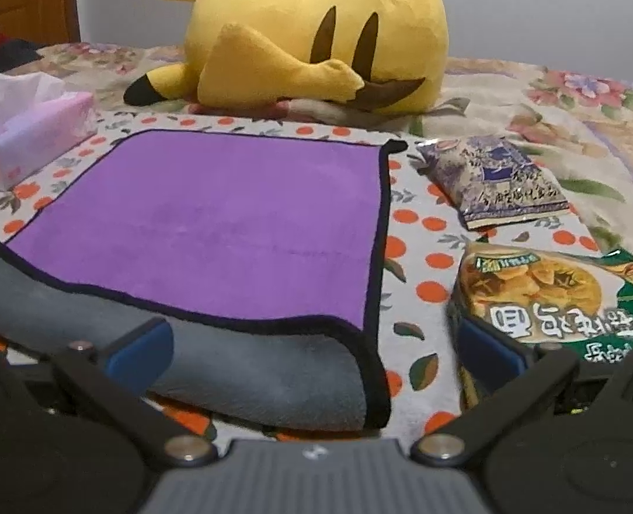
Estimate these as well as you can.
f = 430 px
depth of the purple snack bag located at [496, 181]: 35.3 centimetres
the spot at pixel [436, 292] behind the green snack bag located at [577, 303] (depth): 6.2 centimetres
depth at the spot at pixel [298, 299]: 26.6 centimetres
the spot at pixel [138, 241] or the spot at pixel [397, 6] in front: the spot at pixel [138, 241]
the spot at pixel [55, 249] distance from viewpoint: 28.9 centimetres
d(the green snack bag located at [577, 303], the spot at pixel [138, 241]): 29.8 centimetres
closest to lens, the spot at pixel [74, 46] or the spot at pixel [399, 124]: the spot at pixel [399, 124]
